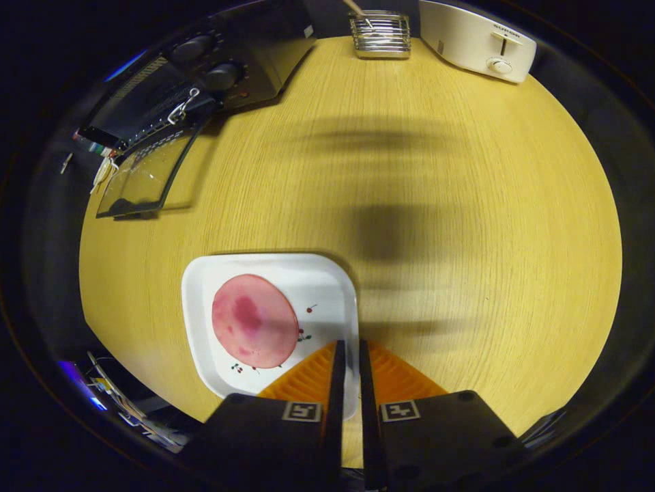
In this photo, of the white square plate seen at 327,287 and the spot at 235,169, the one closer to the camera is the white square plate seen at 327,287.
In this photo, of the spot at 334,158 and the spot at 258,144, the one closer to the camera is the spot at 334,158.
In this photo, of the spot at 520,319 and the spot at 456,107, the one closer to the camera is the spot at 520,319.
